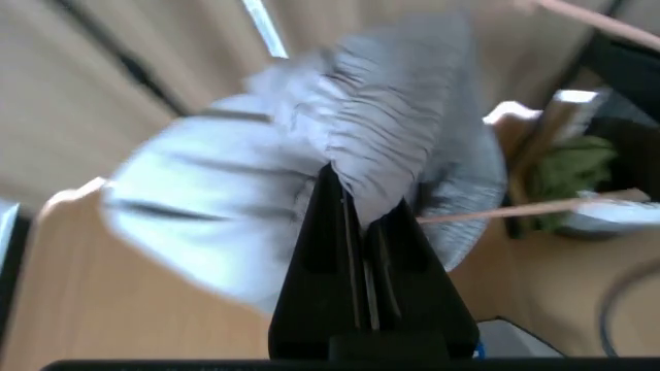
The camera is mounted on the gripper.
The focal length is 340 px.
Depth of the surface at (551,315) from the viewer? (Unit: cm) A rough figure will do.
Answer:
98 centimeters
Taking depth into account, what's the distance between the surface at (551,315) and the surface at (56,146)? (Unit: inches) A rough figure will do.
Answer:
67 inches
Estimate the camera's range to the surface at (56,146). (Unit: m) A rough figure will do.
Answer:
1.17 meters
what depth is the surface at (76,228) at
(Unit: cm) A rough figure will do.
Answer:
151 centimeters
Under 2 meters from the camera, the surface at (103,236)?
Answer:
yes
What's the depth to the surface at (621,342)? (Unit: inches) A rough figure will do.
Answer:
36 inches
